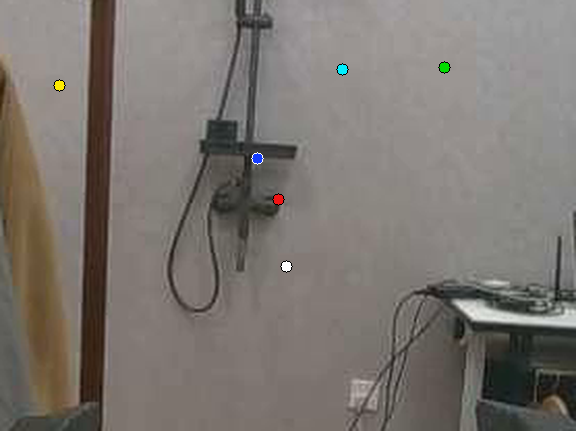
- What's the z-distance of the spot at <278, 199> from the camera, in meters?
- 2.45m
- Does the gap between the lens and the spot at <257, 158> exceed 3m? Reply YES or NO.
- NO
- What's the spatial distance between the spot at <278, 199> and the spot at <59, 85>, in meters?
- 0.73m
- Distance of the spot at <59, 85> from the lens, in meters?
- 2.40m
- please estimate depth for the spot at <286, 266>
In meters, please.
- 2.46m
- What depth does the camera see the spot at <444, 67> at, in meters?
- 2.43m
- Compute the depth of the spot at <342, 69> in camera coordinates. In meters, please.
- 2.42m
